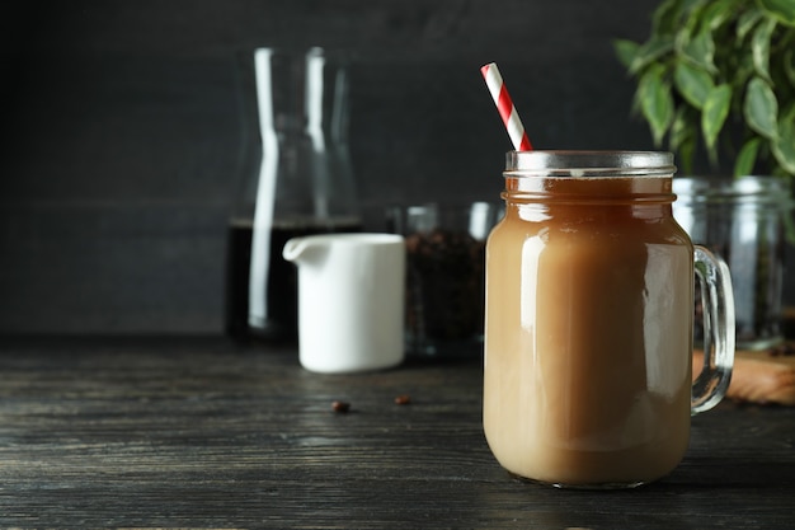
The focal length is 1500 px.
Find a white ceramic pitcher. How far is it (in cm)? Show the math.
Position in the image: (349, 300)
Opposite edges: (346, 234), (353, 371)
Size in pixels = sqrt((353 - 346)**2 + (371 - 234)**2) = 137 px
Physical size ~ 7.5 cm
Depth = focal length * physical size / size in pixels = 1500 * 7.5 / 137 = 82.1 cm
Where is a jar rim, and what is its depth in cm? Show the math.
Position in the image: (588, 163)
Opposite edges: (506, 163), (674, 165)
Size in pixels = sqrt((674 - 506)**2 + (165 - 163)**2) = 168 px
Physical size ~ 6.4 cm
Depth = focal length * physical size / size in pixels = 1500 * 6.4 / 168 = 57.1 cm
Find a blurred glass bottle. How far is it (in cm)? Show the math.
Position in the image: (286, 182)
Opposite edges: (260, 337), (309, 50)
Size in pixels = sqrt((309 - 260)**2 + (337 - 50)**2) = 291 px
Physical size ~ 17.2 cm
Depth = focal length * physical size / size in pixels = 1500 * 17.2 / 291 = 88.7 cm
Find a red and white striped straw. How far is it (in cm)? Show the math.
Position in the image: (506, 107)
Opposite edges: (487, 65), (525, 150)
Size in pixels = sqrt((525 - 487)**2 + (150 - 65)**2) = 93 px
Physical size ~ 3.7 cm
Depth = focal length * physical size / size in pixels = 1500 * 3.7 / 93 = 59.7 cm
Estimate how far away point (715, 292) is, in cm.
60.9
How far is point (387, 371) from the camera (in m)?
0.820
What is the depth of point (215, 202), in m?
0.980
